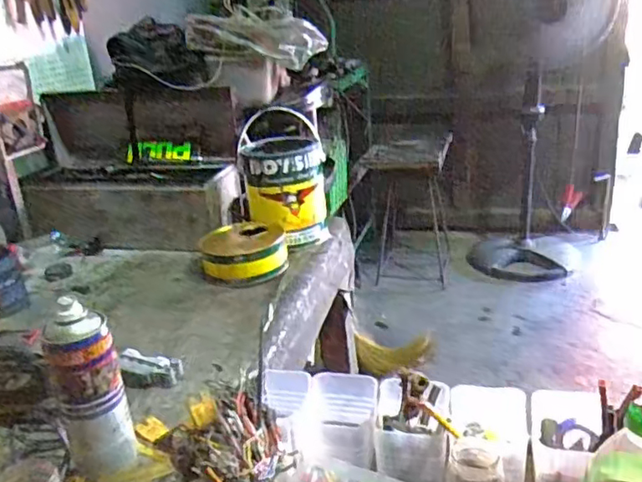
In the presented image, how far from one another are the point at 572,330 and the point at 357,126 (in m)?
1.05

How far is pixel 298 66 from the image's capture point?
4.505 feet

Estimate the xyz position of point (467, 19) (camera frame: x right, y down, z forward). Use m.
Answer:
(0.584, -0.879, 2.371)

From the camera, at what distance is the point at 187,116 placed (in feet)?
4.72

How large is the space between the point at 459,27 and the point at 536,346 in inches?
51.75

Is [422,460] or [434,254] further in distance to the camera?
[434,254]

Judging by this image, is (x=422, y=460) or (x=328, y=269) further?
(x=328, y=269)

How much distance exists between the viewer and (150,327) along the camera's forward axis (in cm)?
98.5

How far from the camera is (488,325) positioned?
1938mm

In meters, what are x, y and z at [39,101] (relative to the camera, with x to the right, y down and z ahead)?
(-0.662, -0.328, 1.403)

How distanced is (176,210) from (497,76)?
1631 millimetres

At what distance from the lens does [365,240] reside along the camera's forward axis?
244.2 cm

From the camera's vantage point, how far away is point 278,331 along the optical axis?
0.96 m

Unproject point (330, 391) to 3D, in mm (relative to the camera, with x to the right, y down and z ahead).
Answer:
(13, 204, 812)

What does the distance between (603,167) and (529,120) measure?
1.481 feet

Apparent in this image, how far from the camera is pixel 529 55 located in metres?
2.25

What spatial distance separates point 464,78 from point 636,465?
2.16 meters

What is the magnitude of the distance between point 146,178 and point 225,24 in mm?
393

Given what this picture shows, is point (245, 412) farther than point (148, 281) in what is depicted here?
No

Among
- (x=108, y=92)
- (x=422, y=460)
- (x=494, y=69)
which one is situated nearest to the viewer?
(x=422, y=460)

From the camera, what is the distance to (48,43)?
1402 millimetres

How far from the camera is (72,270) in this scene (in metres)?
1.18

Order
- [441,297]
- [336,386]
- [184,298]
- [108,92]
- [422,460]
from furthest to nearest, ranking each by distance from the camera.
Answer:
[441,297], [108,92], [184,298], [336,386], [422,460]
